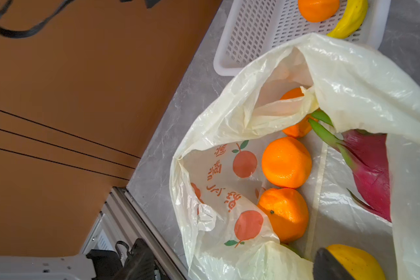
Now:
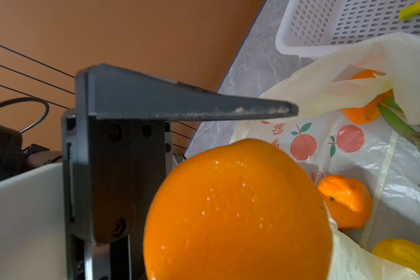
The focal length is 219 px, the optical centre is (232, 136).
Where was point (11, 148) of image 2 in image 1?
moved
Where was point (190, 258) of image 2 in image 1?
moved
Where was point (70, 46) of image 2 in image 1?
out of view
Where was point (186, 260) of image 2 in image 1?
moved
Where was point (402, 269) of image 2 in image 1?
hidden
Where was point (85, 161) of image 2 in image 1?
moved
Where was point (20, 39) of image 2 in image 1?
out of view
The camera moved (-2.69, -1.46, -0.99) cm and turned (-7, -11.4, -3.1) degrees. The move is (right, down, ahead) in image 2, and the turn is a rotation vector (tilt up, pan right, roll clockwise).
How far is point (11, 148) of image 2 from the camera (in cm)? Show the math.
In image 1: it moved, so can't triangulate
Depth by eye ≈ 13.2 cm
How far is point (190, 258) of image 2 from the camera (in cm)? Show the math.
In image 1: it moved, so can't triangulate
Depth by eye ≈ 6.9 cm
